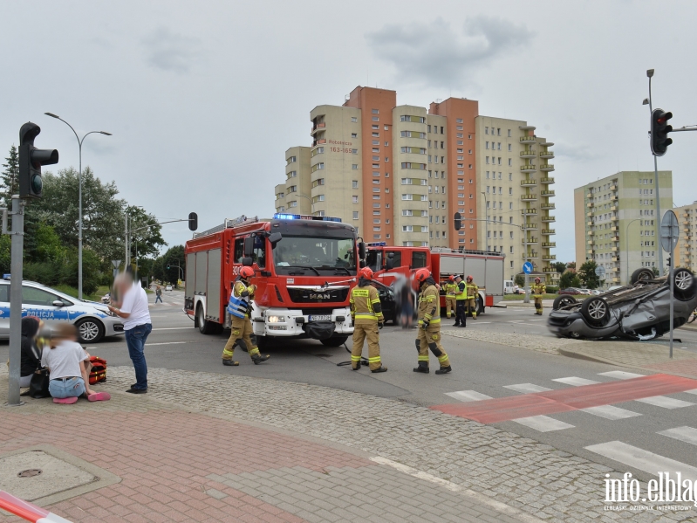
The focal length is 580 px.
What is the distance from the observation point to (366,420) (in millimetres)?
6734

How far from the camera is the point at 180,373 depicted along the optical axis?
9928 mm

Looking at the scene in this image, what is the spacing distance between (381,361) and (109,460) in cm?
713

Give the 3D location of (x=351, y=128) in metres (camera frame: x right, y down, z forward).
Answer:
(0.48, -18.22, 79.38)

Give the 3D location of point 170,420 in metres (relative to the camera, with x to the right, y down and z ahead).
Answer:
(-1.94, 1.73, 6.30)

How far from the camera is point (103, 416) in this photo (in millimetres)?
6358

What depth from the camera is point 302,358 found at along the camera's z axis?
1200cm

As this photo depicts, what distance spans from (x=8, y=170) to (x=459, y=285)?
52.4 meters

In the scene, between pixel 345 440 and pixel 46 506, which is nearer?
pixel 46 506

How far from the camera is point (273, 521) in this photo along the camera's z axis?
12.1 ft

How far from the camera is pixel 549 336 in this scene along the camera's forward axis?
15.9m

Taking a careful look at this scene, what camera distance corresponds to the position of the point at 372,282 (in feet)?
34.3

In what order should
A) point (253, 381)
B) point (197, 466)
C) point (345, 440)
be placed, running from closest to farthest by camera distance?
point (197, 466), point (345, 440), point (253, 381)

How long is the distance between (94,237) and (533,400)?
210ft

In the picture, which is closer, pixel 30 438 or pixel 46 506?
pixel 46 506

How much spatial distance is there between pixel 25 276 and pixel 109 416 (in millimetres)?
36355

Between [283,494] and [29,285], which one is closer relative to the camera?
[283,494]

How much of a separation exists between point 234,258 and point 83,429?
8.32m

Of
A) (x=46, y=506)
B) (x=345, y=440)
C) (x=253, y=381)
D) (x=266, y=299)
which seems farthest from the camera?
(x=266, y=299)

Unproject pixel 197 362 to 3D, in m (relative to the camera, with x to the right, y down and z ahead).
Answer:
(-2.95, 1.98, 11.29)

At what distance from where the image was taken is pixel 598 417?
698 cm

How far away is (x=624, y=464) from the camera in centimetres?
529

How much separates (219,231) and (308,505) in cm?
1166
